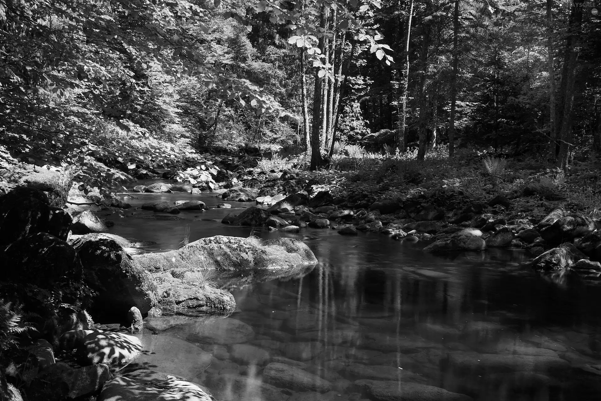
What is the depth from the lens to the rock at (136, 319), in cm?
540.2
